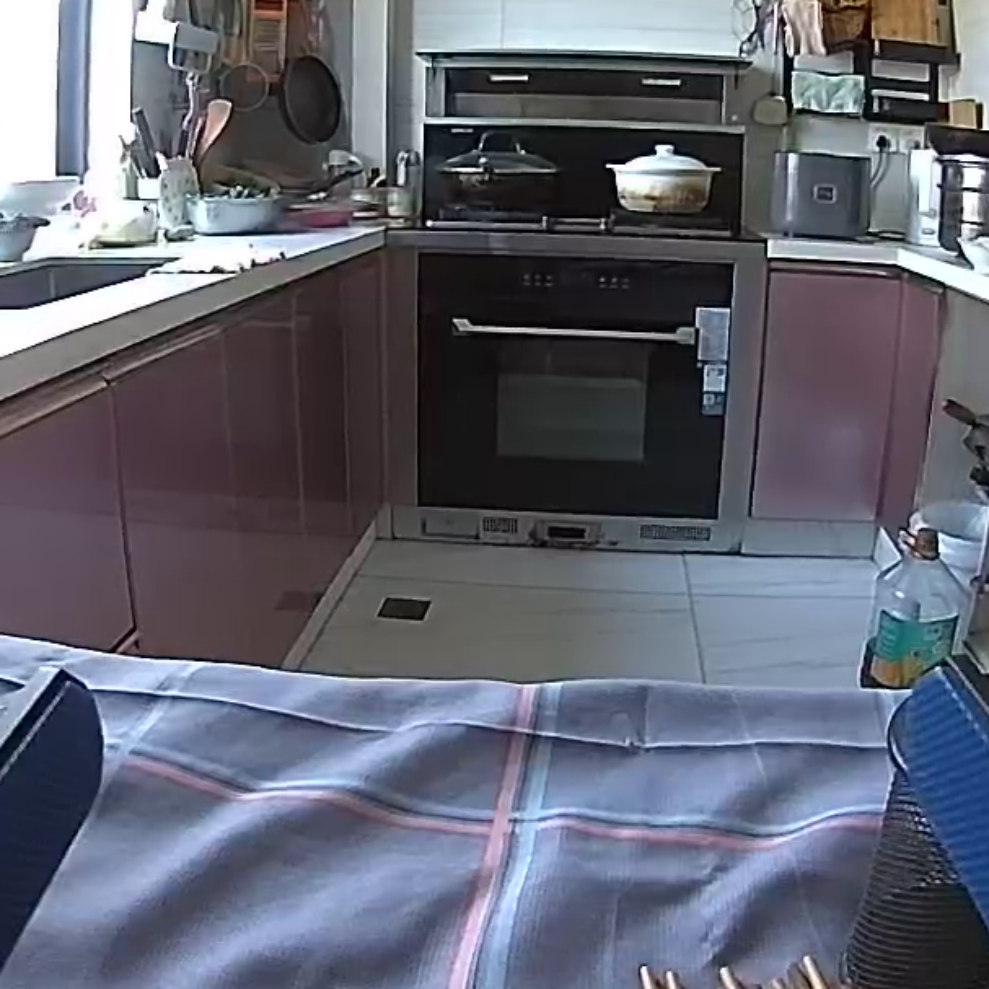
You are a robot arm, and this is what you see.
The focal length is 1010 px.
- Edge to edge, how wide is the built-in oven at pixel (x=580, y=396), in m? Number only.
= 0.8
- Camera-to-built-in oven at pixel (x=580, y=396) range, in m? Number only.
= 2.4
